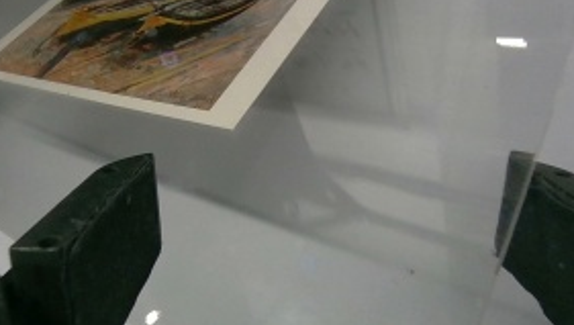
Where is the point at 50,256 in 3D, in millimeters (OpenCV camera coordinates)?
(-33, 13, 62)

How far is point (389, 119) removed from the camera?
0.547 feet

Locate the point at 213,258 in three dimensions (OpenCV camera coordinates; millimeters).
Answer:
(-28, 36, 169)

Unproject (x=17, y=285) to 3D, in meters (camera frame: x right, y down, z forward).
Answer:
(-0.038, 0.017, 0.063)

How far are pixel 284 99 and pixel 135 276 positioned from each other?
125mm

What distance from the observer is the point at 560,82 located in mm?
144

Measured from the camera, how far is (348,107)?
177mm

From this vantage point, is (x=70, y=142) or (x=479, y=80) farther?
(x=70, y=142)

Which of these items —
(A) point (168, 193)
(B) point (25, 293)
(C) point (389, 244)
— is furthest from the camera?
(A) point (168, 193)

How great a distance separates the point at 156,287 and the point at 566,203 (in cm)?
14.6

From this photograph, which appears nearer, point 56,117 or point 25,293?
point 25,293

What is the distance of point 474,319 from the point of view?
0.401ft

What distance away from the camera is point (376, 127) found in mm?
167

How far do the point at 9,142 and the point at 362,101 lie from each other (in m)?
0.227

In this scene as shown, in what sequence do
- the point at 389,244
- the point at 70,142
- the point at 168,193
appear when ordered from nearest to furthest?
the point at 389,244, the point at 168,193, the point at 70,142

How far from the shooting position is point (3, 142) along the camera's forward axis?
0.920ft

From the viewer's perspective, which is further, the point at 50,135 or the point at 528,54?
the point at 50,135

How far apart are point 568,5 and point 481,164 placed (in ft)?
0.232

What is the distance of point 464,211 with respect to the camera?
5.42 inches

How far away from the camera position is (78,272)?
6.5cm

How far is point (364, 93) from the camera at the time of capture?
17.8 centimetres

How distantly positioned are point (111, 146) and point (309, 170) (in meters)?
0.117

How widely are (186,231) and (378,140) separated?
0.084 meters
